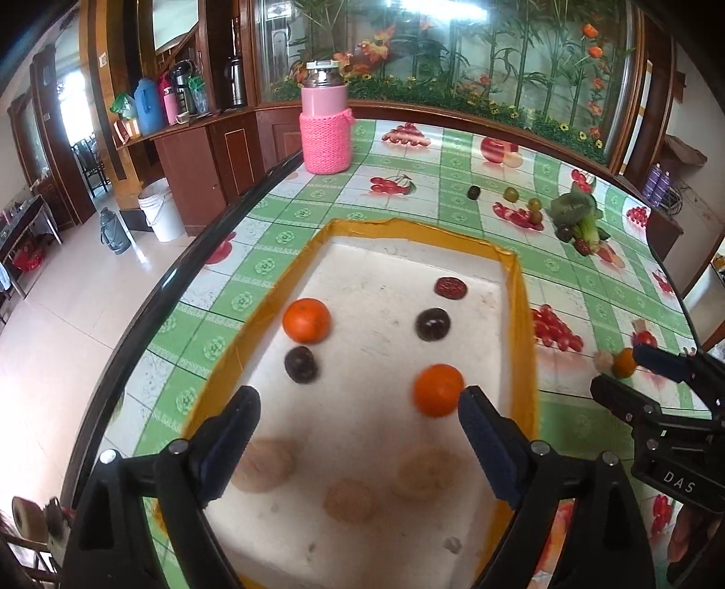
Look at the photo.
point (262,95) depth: 38.2 inches
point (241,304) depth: 9.2 inches
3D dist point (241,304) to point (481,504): 9.7 inches
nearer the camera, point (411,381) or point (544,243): point (411,381)
